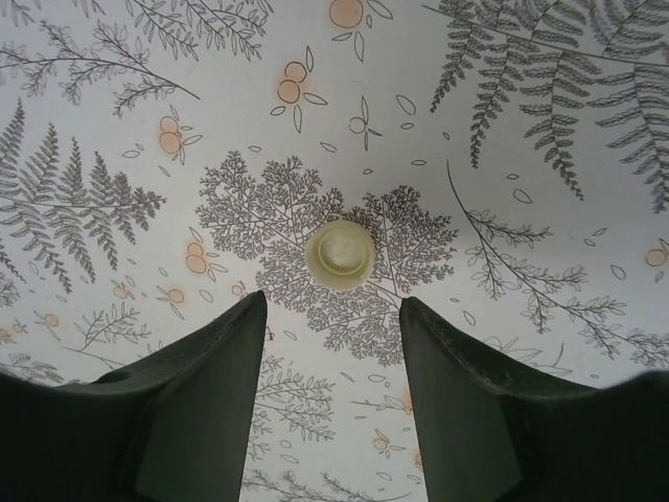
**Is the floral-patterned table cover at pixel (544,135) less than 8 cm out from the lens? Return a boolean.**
false

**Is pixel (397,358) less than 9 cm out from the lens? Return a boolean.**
false

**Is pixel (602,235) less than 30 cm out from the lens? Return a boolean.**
true

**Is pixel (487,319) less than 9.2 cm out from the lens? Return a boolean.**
false

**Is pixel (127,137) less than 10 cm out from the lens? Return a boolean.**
false

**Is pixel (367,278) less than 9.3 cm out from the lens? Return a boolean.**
false

